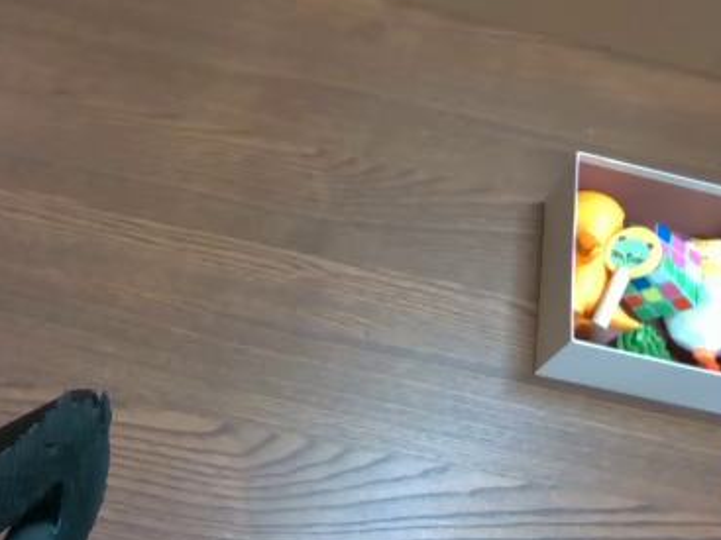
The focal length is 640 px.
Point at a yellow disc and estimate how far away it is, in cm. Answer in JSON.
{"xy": [633, 246], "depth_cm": 56.8}
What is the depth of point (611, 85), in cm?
78.8
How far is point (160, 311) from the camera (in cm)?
54.4
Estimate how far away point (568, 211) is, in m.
0.587
